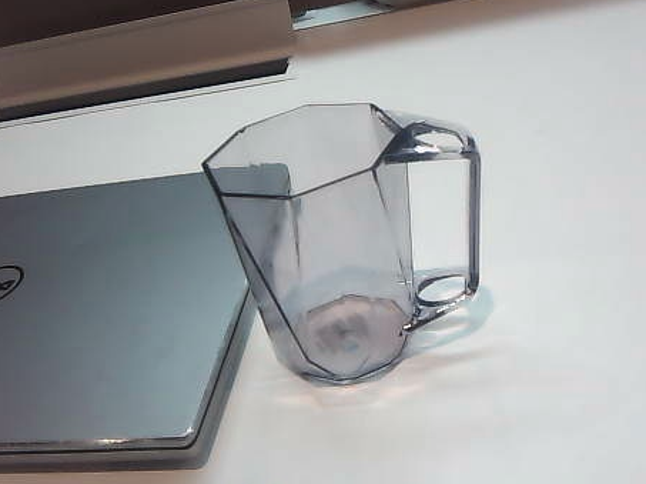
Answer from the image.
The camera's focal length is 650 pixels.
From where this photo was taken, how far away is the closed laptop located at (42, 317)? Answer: Approx. 0.346 m.
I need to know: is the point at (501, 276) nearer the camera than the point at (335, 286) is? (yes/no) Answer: No.
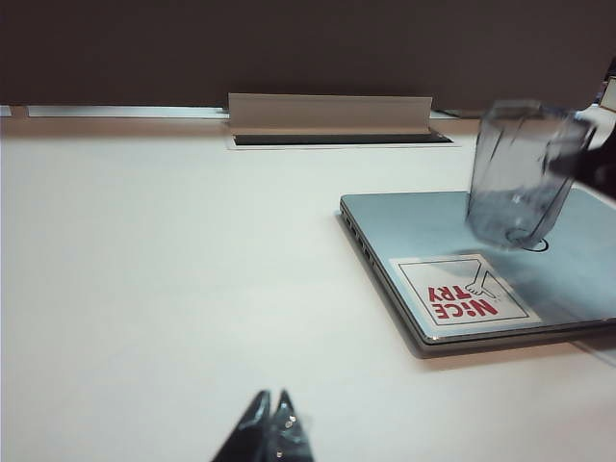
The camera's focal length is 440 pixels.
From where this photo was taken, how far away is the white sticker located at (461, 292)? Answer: Approx. 0.358 m.
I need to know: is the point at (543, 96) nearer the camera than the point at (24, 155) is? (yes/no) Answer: No.
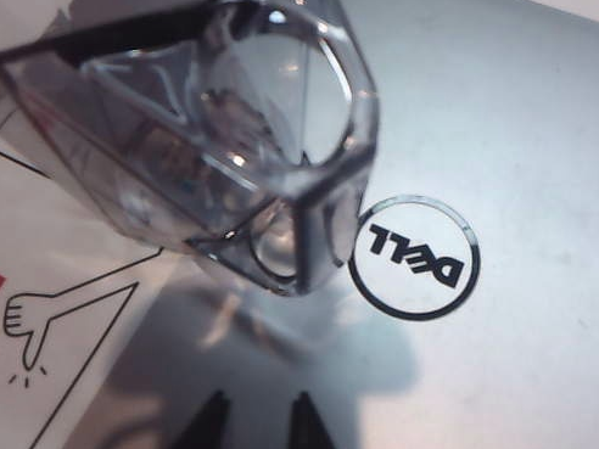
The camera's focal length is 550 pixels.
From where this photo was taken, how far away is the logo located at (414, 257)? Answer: Approx. 0.170 m.
